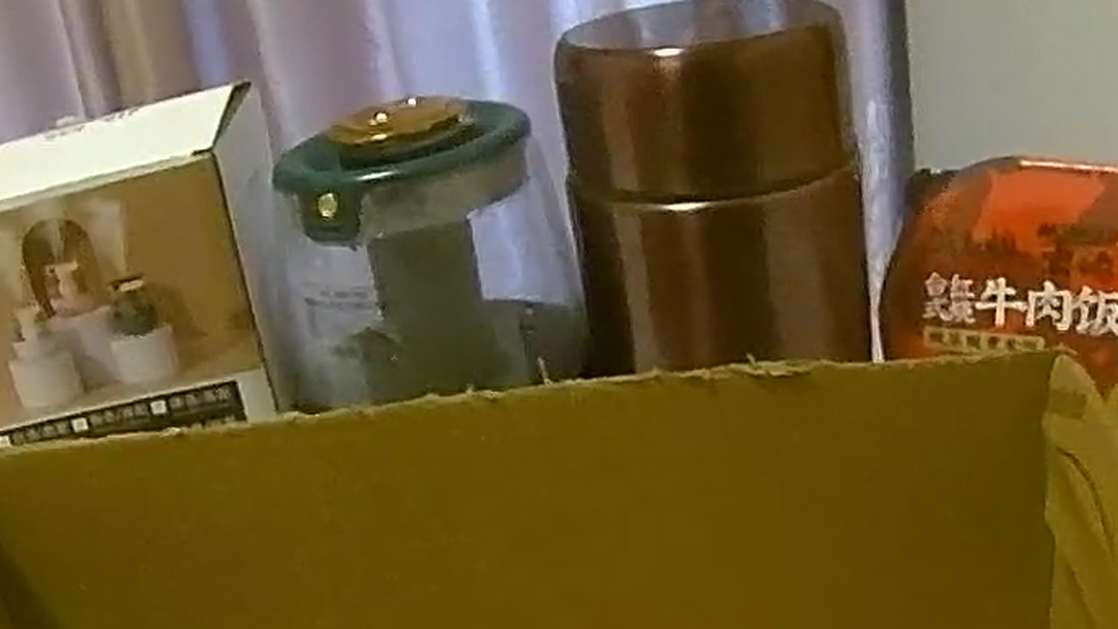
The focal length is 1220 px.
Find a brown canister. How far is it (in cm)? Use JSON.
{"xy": [702, 114], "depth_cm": 40.5}
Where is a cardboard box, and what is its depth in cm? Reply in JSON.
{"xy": [88, 290], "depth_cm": 41.3}
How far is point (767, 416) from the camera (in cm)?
31.1
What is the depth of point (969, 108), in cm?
100.7
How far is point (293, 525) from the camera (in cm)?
33.5
